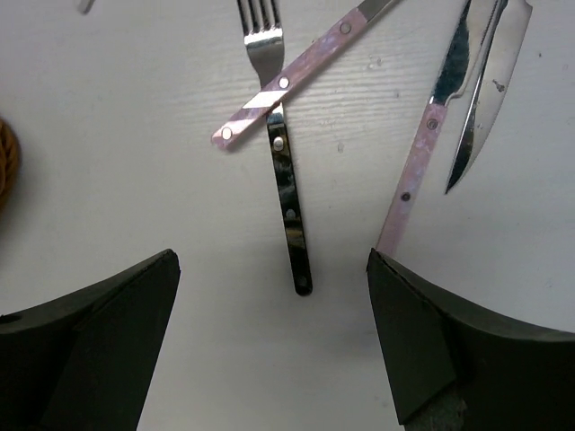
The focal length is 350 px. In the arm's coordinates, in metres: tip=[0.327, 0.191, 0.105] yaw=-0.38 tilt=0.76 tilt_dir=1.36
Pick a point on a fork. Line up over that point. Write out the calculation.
Fork: at (258, 13)
Going straight down, the gripper lands at: (298, 228)
Gap right in the picture: about -0.027 m
Gap up in the picture: about 0.135 m
Picture right, in the arm's axes = (cos(yaw), sin(yaw)) = (cos(-0.38), sin(-0.38)) = (0.929, -0.371)
Picture up, in the arm's axes = (-sin(yaw), cos(yaw)) = (0.371, 0.929)
Move = gap right * picture right + gap up * picture up = -0.027 * (0.929, -0.371) + 0.135 * (0.371, 0.929) = (0.025, 0.135) m
New position = tip + move = (0.327, 0.191) + (0.025, 0.135) = (0.352, 0.326) m
Distance to move = sqrt(0.025^2 + 0.135^2) = 0.137 m
Lined up before moving (within 0.02 m)? 0.137 >= 0.02, so no
